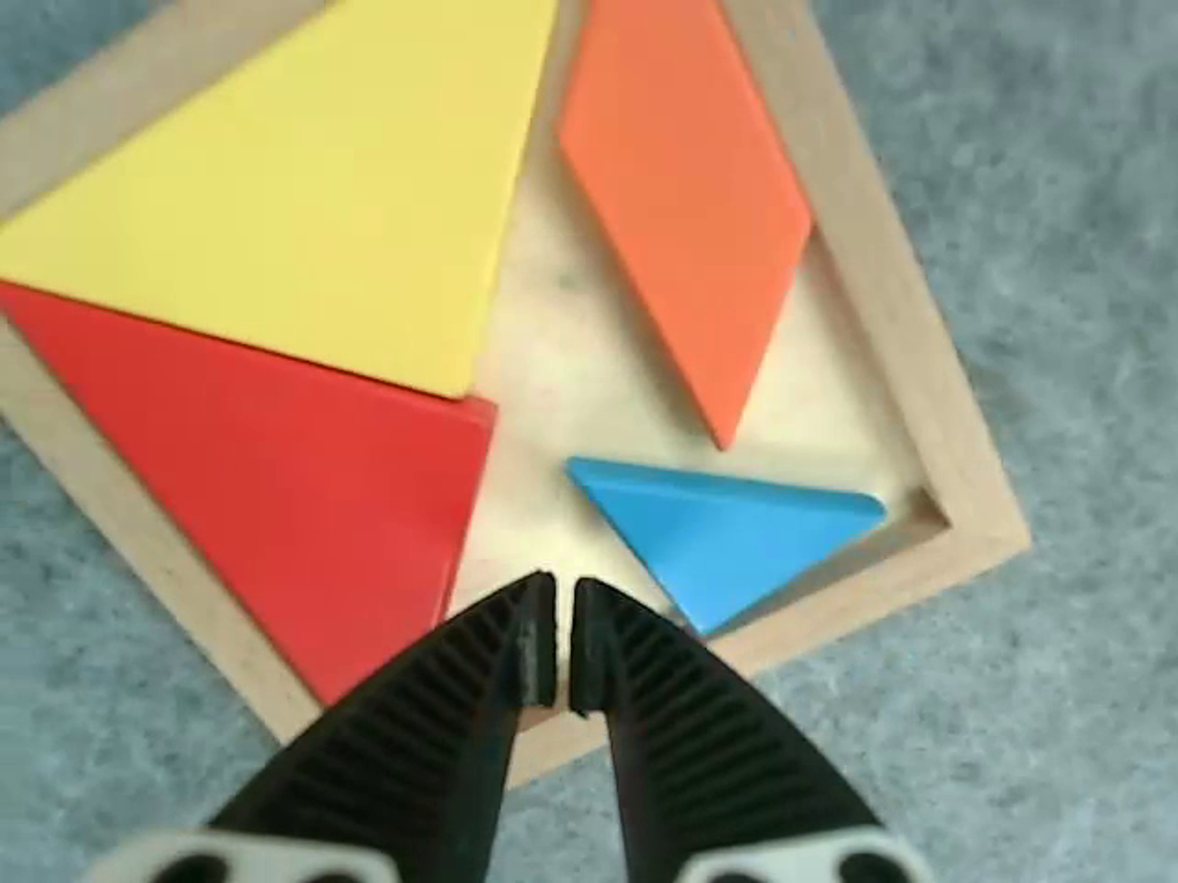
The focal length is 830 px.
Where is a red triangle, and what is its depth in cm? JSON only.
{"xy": [278, 497], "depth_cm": 12.2}
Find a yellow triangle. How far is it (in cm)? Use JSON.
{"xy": [311, 183], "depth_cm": 10.6}
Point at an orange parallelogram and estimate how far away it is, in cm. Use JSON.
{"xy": [691, 203], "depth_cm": 10.8}
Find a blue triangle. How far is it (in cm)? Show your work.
Location: (729, 525)
Endpoints: (707, 633), (728, 477)
Size in pixels = √((728 − 707)² + (633 − 477)²) = 157 px
Physical size ≈ 2.5 cm
Depth = focal length × physical size / size in pixels = 830 × 2.5 / 157 = 13.2 cm
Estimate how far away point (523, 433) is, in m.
0.126
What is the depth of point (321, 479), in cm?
12.1
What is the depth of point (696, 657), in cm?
10.5
